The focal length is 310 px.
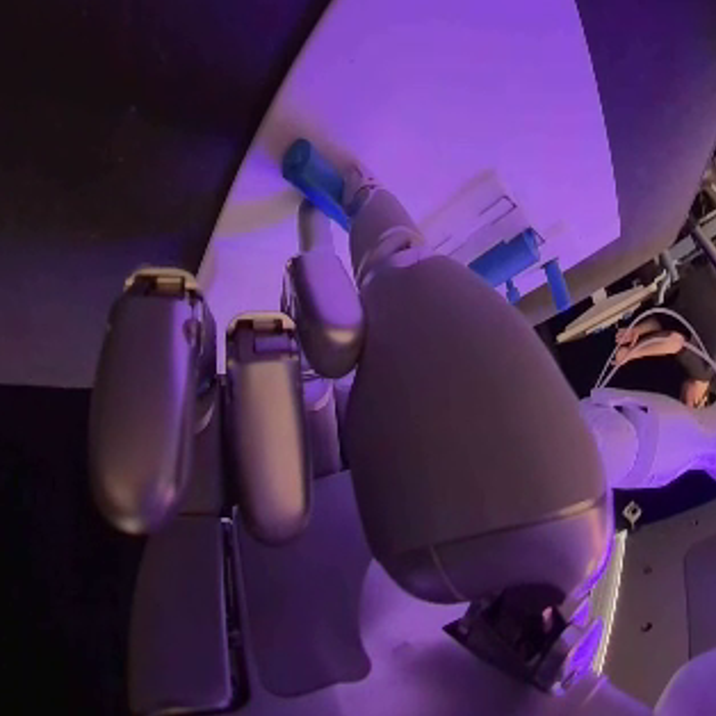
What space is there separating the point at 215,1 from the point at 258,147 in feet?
0.153

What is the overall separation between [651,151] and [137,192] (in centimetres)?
33.8

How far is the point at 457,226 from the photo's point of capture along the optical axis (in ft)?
0.528

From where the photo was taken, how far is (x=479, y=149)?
4.83 inches

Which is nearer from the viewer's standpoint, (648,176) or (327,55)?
(327,55)

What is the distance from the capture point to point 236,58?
0.240 feet

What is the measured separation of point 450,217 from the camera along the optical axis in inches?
6.41

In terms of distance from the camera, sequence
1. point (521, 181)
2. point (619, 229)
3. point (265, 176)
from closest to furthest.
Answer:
point (265, 176)
point (521, 181)
point (619, 229)

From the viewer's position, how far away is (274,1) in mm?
61

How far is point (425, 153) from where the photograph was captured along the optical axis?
0.120 meters

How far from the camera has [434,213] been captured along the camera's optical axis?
0.162 m

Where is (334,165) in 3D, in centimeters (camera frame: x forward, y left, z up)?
(11.4, 1.1, 6.2)

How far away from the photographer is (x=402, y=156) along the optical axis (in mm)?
119

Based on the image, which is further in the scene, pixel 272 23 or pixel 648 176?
pixel 648 176

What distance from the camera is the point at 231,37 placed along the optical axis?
6.7 cm

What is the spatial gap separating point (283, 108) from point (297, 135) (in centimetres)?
1.1

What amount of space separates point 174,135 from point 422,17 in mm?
94

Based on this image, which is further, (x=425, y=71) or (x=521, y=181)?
(x=521, y=181)

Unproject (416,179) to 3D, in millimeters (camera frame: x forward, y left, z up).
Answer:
(133, -27, 68)

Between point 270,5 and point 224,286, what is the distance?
133mm

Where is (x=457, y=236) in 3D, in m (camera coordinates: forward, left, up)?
(0.167, -0.058, 0.057)

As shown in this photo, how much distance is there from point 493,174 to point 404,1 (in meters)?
0.099

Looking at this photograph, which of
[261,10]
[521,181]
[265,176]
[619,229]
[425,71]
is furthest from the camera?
[619,229]
